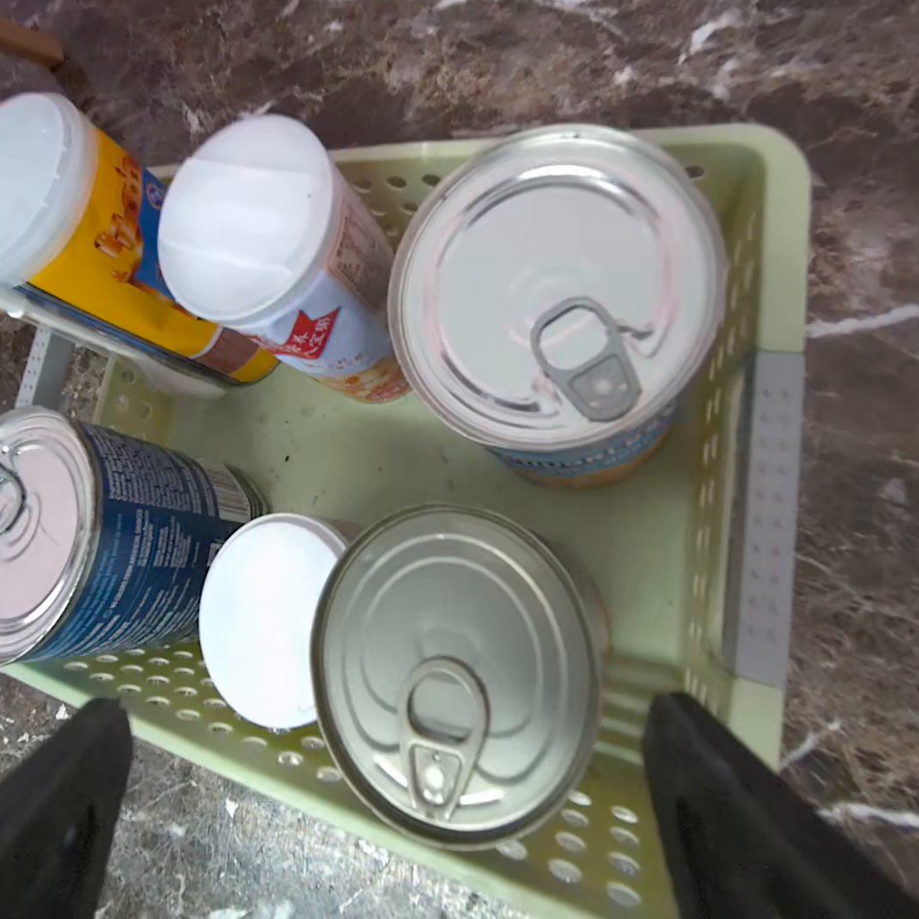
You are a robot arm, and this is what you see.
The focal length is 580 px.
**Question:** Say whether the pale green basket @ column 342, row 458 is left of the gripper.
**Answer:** yep

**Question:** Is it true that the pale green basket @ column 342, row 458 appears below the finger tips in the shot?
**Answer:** Nope.

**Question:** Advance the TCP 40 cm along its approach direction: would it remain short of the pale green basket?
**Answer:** nope

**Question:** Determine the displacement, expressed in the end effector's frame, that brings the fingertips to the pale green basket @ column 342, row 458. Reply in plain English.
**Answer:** Move the gripper 2.0 cm to the left, 6.5 cm down and 18.4 cm forward.

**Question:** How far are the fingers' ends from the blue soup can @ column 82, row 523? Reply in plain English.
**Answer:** 14.6 cm from the fingertips.

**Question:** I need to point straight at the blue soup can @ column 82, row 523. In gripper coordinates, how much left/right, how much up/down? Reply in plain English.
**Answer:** The alignment correction needed for the blue soup can @ column 82, row 523 in the gripper's frame is 10.3 cm to the left and 3.6 cm down.

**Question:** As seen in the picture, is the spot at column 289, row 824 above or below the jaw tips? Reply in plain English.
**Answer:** In the picture, the spot at column 289, row 824 is below the jaw tips.

